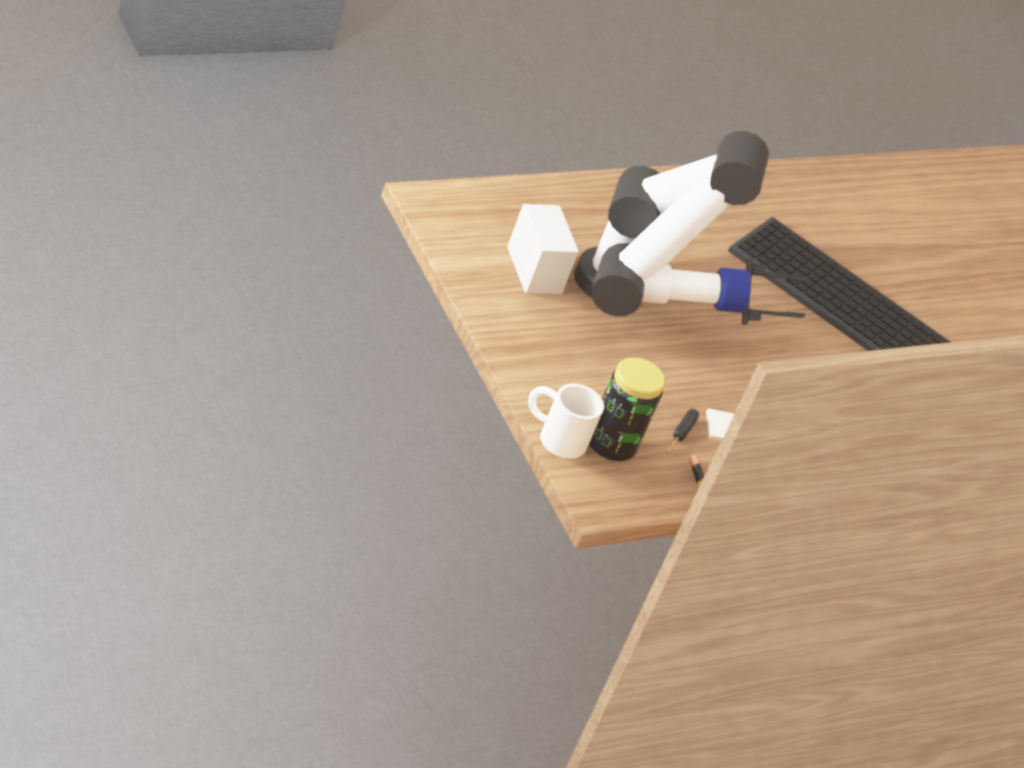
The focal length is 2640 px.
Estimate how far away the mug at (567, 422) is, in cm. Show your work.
Physical size ≈ 10.2 cm
Edges: (564, 386), (571, 457)
Size in pixels = √((571 - 564)² + (457 - 386)²) = 71 px
Distance = focal length · physical size / size in pixels = 2640 · 10.2 / 71 = 379.3 cm
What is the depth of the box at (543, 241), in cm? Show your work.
Physical size ≈ 13.4 cm
Edges: (543, 205), (543, 293)
Size in pixels = 293 - 205 = 88 px
Distance = focal length · physical size / size in pixels = 2640 · 13.4 / 88 = 402.0 cm
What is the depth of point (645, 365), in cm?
371.5
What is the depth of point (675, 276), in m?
3.931
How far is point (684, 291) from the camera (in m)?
3.933
